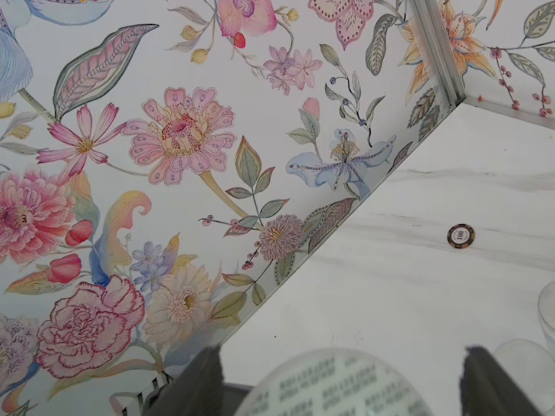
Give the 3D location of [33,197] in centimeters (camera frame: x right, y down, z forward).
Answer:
(-30.8, -1.9, 57.9)

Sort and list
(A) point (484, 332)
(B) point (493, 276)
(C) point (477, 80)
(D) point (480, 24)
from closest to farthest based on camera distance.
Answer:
(A) point (484, 332) < (B) point (493, 276) < (D) point (480, 24) < (C) point (477, 80)

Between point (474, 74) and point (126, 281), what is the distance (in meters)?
0.699

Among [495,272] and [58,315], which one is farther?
[58,315]

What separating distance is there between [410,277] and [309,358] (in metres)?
0.514

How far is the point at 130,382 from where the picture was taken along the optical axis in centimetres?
75.8

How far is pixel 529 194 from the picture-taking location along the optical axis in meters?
0.535

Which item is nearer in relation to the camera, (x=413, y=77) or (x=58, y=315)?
(x=58, y=315)

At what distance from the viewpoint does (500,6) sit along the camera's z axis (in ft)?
1.770

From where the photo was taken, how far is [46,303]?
0.645 m

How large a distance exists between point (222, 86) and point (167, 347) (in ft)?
1.420

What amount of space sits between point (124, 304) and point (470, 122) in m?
0.664

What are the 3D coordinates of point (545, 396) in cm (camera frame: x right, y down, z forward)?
(22.7, 14.7, 32.1)

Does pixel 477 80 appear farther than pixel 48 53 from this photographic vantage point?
Yes

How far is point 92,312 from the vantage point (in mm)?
678

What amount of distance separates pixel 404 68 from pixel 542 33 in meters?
0.259

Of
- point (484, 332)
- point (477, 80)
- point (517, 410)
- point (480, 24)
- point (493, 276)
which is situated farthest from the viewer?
point (477, 80)

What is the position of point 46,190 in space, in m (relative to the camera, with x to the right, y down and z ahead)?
(-0.296, -0.027, 0.582)

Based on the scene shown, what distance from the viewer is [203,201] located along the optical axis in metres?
0.678

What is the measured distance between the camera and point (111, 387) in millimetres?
745

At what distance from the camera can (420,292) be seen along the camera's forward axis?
553 millimetres

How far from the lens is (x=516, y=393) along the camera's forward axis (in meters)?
0.075
